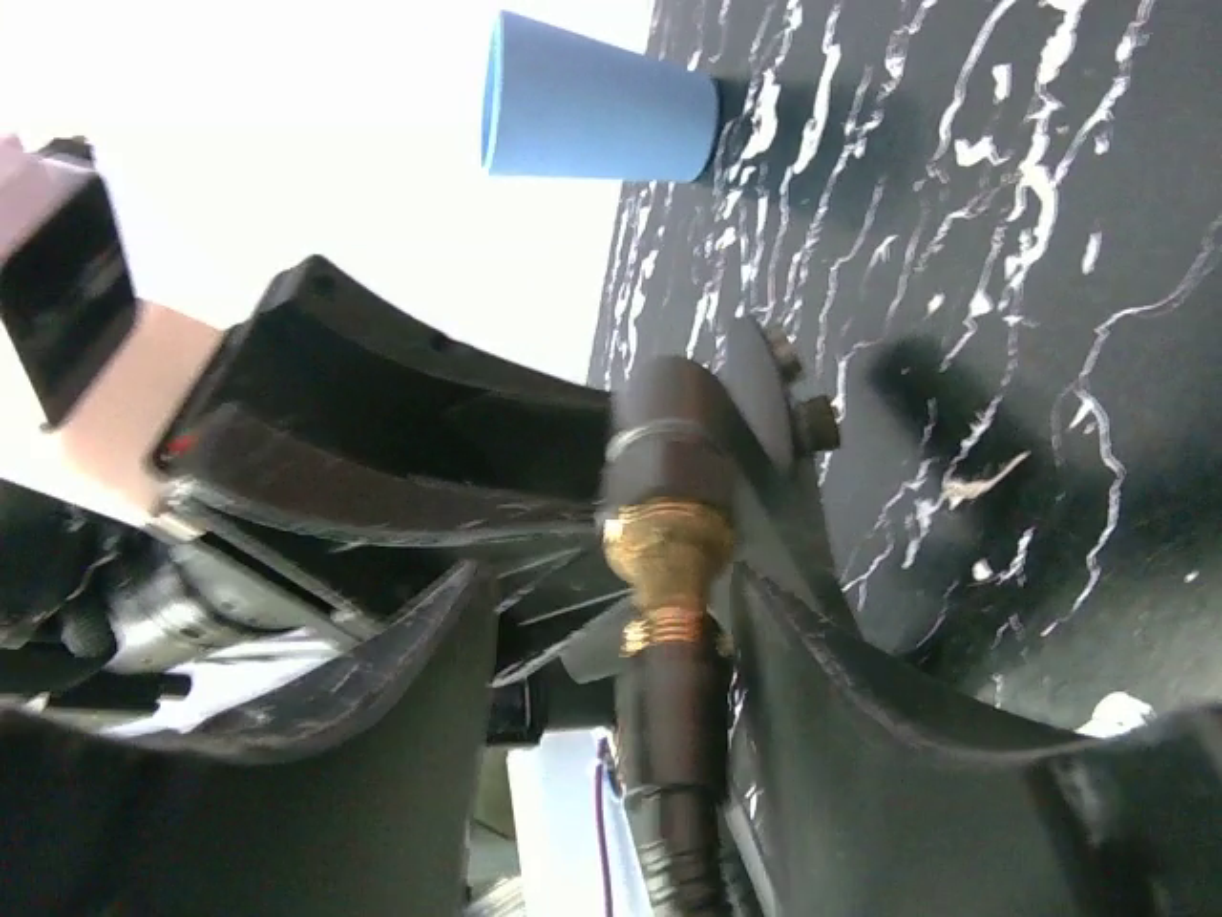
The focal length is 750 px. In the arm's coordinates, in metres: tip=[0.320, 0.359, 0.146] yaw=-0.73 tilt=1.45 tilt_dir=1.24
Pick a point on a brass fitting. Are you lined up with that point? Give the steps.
Brass fitting: at (669, 549)
Where the gripper would land if lowered vertically: (621, 564)
Offset right in the picture ~ 0.009 m
Offset up in the picture ~ 0.002 m
Picture right, in the arm's axes = (cos(yaw), sin(yaw)) = (cos(-0.73), sin(-0.73)) = (0.745, -0.667)
Picture up, in the arm's axes = (-sin(yaw), cos(yaw)) = (0.667, 0.745)
Move = offset right * picture right + offset up * picture up = 0.009 * (0.745, -0.667) + 0.002 * (0.667, 0.745) = (0.008, -0.005) m
Goal = tip + move = (0.320, 0.359) + (0.008, -0.005) = (0.328, 0.354) m
Length of the move = sqrt(0.008**2 + (-0.005)**2) = 0.009 m
Lined up (within 0.02 m)? 0.009 < 0.02, so yes
